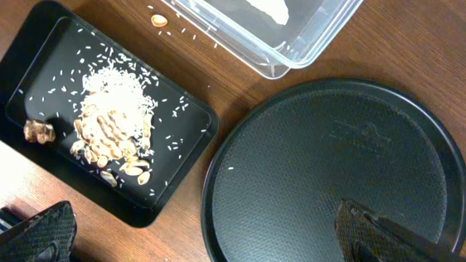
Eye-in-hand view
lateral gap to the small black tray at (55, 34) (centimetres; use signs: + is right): -20.9
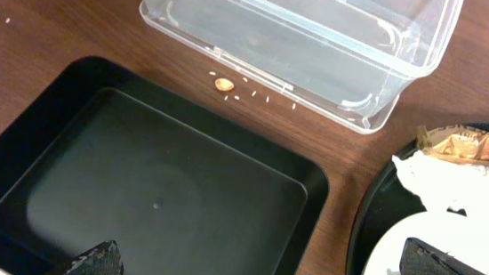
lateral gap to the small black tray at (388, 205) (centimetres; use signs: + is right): 12.6
